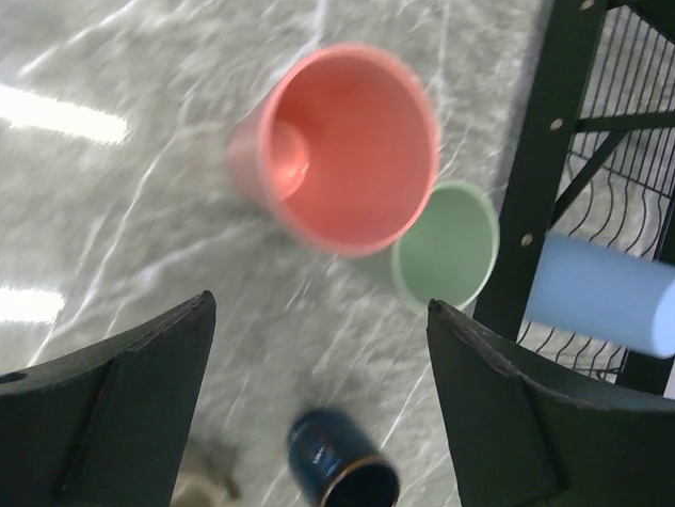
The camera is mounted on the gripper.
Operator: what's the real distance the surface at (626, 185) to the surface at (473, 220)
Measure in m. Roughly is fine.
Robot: The distance is about 0.34 m.
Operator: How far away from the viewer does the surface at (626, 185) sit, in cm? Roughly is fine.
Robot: Approximately 48 cm.
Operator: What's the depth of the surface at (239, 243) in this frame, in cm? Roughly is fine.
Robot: I'd estimate 29 cm.
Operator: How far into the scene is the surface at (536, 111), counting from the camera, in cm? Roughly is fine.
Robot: I'd estimate 35 cm.
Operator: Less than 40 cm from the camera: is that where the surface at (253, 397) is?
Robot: yes
